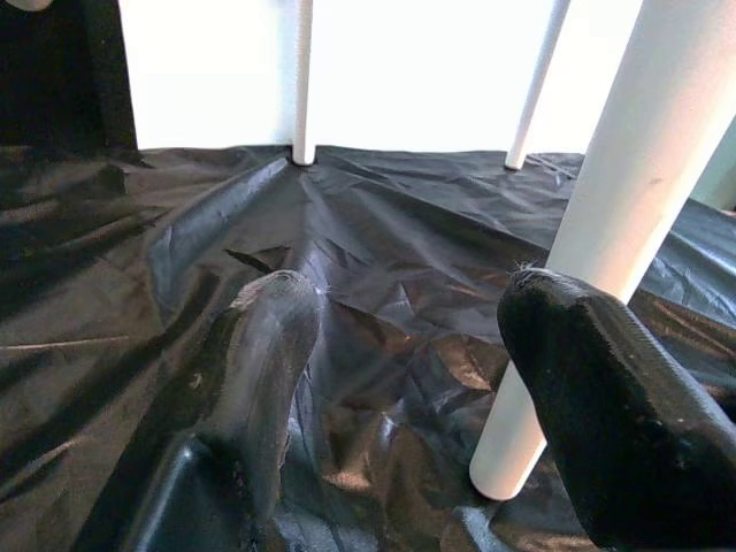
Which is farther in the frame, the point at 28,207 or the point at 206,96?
the point at 206,96

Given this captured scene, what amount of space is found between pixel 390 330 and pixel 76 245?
0.770 feet

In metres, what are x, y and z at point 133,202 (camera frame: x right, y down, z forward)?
(-0.210, -0.065, 0.402)

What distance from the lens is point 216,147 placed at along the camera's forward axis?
0.56 m

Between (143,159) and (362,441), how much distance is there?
401 millimetres

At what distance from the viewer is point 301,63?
533mm

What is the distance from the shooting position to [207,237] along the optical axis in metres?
0.38

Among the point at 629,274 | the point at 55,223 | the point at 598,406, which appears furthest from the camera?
the point at 55,223

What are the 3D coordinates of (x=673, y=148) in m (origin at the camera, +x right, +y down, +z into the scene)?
(0.086, -0.037, 0.134)

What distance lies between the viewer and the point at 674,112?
13.1 cm

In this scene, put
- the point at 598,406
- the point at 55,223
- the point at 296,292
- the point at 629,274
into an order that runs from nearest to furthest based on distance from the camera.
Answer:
the point at 598,406
the point at 296,292
the point at 629,274
the point at 55,223

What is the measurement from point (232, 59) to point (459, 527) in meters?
0.52

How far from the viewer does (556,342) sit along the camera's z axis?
3.07 inches

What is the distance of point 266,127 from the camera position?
1.869 ft

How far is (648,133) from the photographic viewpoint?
0.14 metres

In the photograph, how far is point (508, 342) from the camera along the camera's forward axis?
10.0 centimetres

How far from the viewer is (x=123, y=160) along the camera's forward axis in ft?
1.56

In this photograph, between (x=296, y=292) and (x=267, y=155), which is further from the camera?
(x=267, y=155)

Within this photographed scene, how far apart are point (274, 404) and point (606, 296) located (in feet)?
0.18

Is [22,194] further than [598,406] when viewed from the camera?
Yes

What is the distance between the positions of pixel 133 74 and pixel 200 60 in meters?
0.07

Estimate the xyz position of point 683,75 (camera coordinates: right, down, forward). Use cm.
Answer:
(8.5, -5.6, 12.9)

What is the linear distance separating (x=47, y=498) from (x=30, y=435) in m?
0.04
